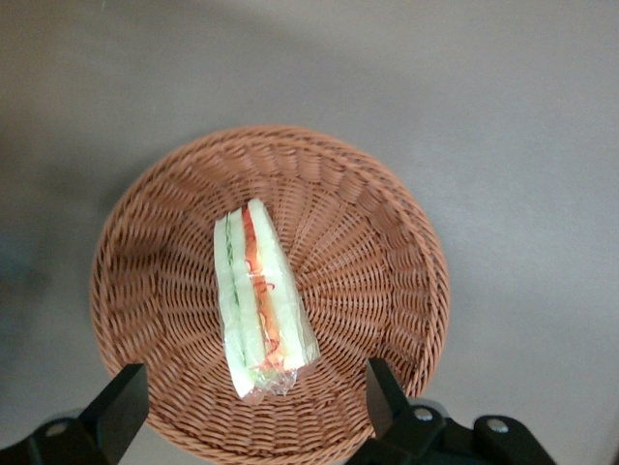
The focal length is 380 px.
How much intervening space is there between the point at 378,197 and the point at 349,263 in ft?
0.233

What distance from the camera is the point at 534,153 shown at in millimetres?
345

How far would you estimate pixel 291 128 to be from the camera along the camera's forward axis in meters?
0.285

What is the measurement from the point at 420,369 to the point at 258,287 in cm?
15.4

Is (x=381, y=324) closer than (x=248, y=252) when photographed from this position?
No

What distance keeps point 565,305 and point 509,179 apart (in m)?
0.138

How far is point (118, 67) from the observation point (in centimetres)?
33.3

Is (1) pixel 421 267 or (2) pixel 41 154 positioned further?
(2) pixel 41 154

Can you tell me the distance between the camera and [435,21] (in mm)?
329

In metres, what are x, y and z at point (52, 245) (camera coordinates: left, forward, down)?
(0.247, 0.355, 0.008)

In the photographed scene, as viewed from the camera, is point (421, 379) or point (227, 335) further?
point (421, 379)

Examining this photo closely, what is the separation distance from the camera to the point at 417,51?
332mm

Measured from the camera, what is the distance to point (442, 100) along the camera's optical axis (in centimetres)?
33.8

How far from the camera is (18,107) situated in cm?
33.7

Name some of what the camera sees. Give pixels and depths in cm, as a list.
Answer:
- sandwich (259, 301): 25.5 cm
- basket (416, 263): 31.1 cm

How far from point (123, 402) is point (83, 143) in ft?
0.976

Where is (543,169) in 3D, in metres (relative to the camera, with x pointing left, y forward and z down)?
(-0.215, 0.347, -0.064)

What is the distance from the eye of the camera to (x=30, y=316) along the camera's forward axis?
1.194 feet
